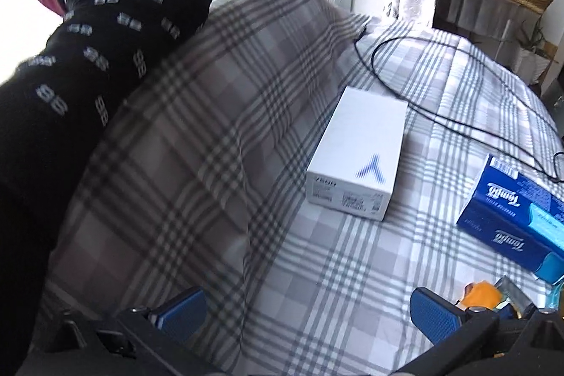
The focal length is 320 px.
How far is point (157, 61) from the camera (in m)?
0.20
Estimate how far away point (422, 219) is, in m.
0.36
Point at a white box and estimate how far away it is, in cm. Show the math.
Location: (353, 167)
Edge pixels: (319, 142), (398, 162)
Apparent size = √((398 - 319)² + (162 - 142)²) = 81 px
True size ≈ 9.1 cm
Depth = focal length · true size / apparent size = 320 · 9.1 / 81 = 36.0 cm
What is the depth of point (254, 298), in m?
0.30
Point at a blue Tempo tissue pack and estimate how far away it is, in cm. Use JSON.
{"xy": [509, 211], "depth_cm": 29.8}
